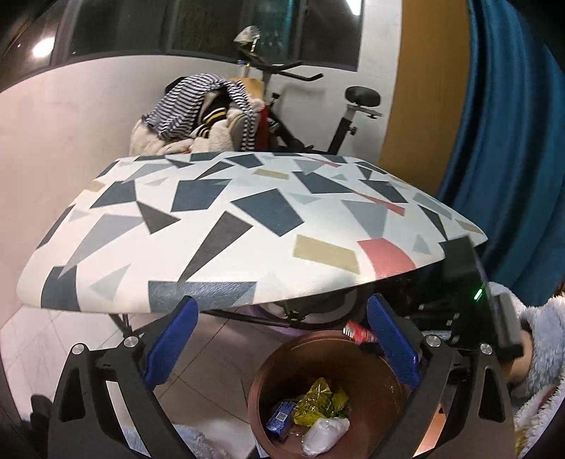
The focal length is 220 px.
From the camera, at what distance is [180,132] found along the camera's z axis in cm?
84.6

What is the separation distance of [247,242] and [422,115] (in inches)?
32.62

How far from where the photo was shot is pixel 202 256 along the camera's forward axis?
0.247 m

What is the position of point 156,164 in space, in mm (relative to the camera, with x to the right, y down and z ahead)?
(-359, -204, 531)

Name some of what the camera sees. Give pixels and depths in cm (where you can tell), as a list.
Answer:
- brown round bin (381,396): 29.6 cm
- blue packet (281,418): 33.6 cm
- exercise bike (340,134): 109.9 cm
- blue curtain (509,141)
- white crumpled wad (324,436)
- yellow foil wrapper (317,406): 36.6 cm

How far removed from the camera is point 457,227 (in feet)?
1.311

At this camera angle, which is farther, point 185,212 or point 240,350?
point 240,350

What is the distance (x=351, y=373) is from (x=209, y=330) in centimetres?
49.1

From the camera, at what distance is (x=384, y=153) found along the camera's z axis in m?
0.774

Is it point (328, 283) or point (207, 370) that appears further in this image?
point (207, 370)

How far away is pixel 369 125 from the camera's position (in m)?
1.215

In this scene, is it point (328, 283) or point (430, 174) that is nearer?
point (328, 283)

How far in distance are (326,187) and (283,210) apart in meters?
0.163

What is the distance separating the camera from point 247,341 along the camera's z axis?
0.653 m

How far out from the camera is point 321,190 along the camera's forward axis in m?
0.460

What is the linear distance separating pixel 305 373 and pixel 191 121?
1.029 meters

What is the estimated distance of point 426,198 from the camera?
0.528 metres

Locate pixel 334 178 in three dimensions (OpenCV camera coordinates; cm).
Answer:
(13.9, -14.6, 54.0)
